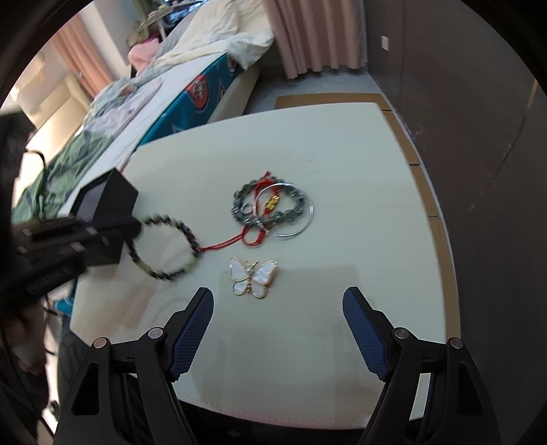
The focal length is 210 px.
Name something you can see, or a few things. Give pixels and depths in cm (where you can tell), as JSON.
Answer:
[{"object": "silver bangle", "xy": [274, 205]}, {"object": "cream table", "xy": [308, 137], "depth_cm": 22.8}, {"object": "open black box", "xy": [109, 191], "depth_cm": 19.9}, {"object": "butterfly brooch", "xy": [253, 277], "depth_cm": 16.1}]

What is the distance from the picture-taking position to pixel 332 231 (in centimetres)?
16.7

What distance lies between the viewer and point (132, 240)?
146mm

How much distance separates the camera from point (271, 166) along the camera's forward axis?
21.8 cm

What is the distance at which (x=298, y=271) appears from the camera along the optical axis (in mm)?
158

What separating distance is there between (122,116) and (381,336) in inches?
32.35

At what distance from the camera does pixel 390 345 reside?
6.3 centimetres

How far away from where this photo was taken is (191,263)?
0.600ft

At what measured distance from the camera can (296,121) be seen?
249 millimetres

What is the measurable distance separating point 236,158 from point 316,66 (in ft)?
4.82

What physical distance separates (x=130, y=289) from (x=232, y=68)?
108.8 centimetres

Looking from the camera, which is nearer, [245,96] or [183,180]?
[183,180]

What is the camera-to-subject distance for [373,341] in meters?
0.07

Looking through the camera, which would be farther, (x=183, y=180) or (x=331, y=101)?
(x=331, y=101)

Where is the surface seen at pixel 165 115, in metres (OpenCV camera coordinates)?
(-0.282, -0.304, 0.418)

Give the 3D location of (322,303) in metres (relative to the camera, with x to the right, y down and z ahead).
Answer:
(0.033, 0.048, 0.143)

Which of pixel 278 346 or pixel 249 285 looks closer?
pixel 278 346

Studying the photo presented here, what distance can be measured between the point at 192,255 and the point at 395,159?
225 mm
